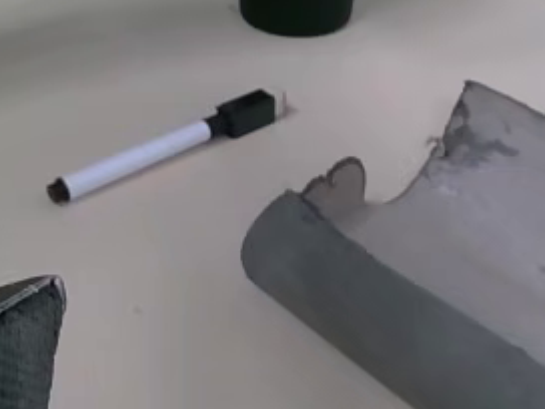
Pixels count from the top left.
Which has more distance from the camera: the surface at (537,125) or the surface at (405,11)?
Looks like the surface at (405,11).
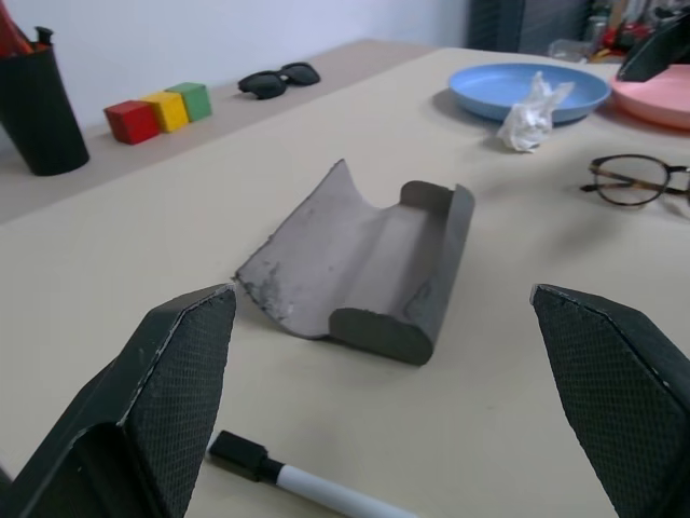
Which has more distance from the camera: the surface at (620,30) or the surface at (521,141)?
Looks like the surface at (620,30).
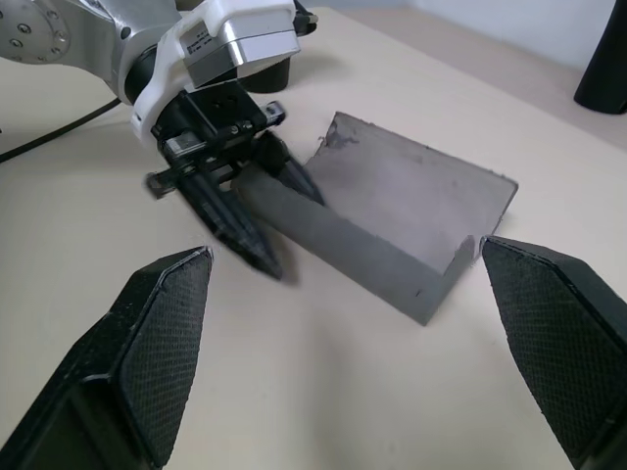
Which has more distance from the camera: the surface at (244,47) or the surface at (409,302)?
Looks like the surface at (409,302).
